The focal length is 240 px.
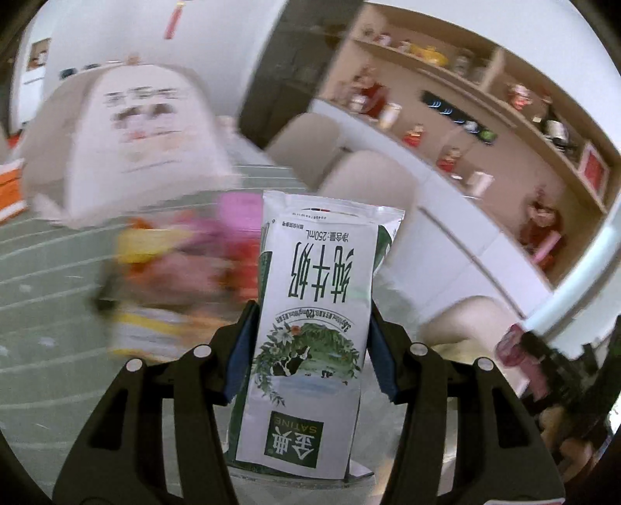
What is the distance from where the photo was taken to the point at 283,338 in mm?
91

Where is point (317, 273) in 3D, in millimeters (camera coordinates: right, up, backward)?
(4, -11, -102)

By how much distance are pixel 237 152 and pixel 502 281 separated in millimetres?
1178

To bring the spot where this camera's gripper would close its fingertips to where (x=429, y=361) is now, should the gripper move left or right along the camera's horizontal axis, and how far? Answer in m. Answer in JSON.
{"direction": "right", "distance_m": 0.041}

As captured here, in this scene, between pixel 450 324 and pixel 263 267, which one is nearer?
pixel 263 267

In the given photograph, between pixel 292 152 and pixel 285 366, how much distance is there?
1215 millimetres

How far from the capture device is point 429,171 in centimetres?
95.5

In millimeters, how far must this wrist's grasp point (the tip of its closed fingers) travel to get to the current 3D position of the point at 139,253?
206

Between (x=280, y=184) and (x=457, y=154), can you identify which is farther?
(x=457, y=154)

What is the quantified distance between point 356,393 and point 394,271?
1.19 meters

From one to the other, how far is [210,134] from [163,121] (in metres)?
0.11

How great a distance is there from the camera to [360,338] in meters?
0.09

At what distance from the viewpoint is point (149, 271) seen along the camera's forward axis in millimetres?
215

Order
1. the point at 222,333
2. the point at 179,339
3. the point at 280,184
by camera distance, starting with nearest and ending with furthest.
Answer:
the point at 222,333 < the point at 179,339 < the point at 280,184

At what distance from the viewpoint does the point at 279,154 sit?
3.992 feet

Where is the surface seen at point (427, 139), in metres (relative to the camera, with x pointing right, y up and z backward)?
(0.690, 0.626, -1.154)

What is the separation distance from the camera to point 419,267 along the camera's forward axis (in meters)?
1.09

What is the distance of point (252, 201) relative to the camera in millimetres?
328

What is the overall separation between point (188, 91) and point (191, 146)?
12.7 cm

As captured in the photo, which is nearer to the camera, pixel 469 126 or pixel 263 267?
pixel 263 267

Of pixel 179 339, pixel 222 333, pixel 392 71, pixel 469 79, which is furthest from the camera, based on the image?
pixel 392 71

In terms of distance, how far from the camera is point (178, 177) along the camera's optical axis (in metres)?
0.41

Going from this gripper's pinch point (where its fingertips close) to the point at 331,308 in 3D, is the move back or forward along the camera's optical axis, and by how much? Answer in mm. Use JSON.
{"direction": "back", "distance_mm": 34}

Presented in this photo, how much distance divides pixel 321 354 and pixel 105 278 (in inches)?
12.42

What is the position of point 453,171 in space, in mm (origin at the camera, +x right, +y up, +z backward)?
(800, 420, -1089)

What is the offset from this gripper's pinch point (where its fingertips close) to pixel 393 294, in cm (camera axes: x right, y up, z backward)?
(17.7, -6.2, -33.4)

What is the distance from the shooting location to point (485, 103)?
0.76 m
